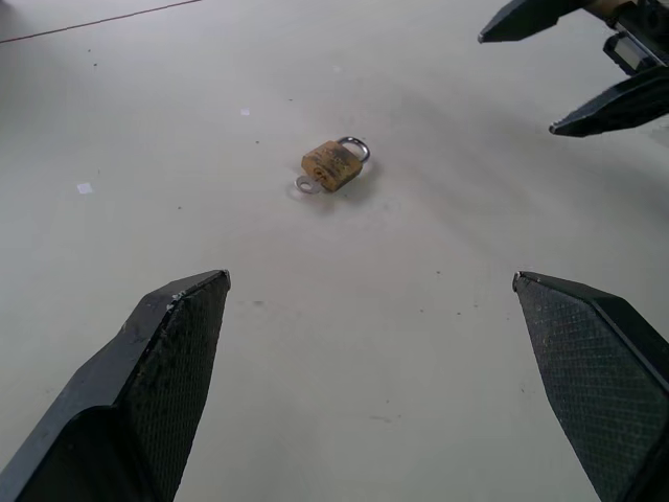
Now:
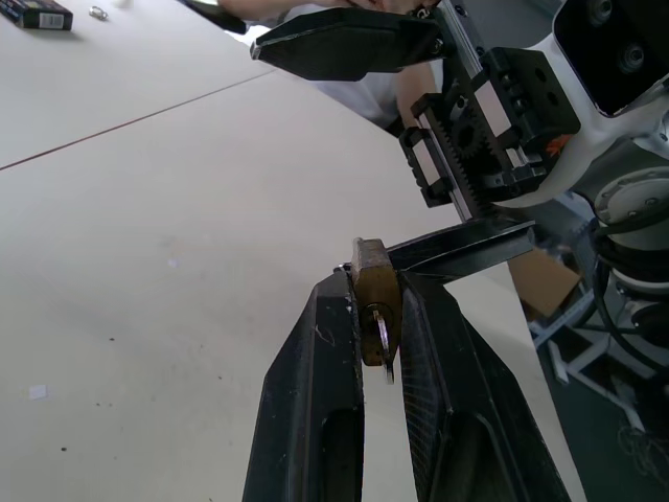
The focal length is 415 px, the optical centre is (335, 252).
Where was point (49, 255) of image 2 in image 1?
[250, 50]
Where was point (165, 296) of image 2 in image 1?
[326, 89]
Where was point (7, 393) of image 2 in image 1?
[223, 113]
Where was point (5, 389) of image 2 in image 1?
[222, 111]
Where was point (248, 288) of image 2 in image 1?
[392, 97]
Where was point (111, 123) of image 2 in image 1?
out of view
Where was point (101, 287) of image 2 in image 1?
[282, 74]
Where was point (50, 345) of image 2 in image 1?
[248, 97]
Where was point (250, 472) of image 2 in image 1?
on the gripper
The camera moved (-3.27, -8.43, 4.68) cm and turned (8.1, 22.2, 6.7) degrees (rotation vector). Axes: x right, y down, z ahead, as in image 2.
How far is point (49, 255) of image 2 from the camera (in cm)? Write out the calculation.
Same point in image 1: (250, 50)
Lens distortion: small
With the camera's turn undone = (250, 50) rotated by (-8.1, -22.2, -6.7) degrees = (45, 112)
Disparity in y = 112 − 255 = -143 px
Pixels from centre = 112 − 252 = -140 px
Depth = (focal length × move down − pixels from centre × move ahead) ÷ disparity = (415 × (-8.43) − (-140) × 4.68) ÷ (-143) = (-3498.45 − (-655.2)) ÷ (-143) = -2843.25 ÷ (-143) = 19.9 cm
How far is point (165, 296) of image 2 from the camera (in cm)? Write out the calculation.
Same point in image 1: (326, 89)
Lens distortion: small
With the camera's turn undone = (326, 89) rotated by (-8.1, -22.2, -6.7) degrees = (142, 154)
Disparity in y = 154 − 296 = -142 px
Pixels from centre = 154 − 252 = -98 px
Depth = (focal length × move down − pixels from centre × move ahead) ÷ disparity = (415 × (-8.43) − (-98) × 4.68) ÷ (-142) = (-3498.45 − (-458.64)) ÷ (-142) = -3039.81 ÷ (-142) = 21.4 cm
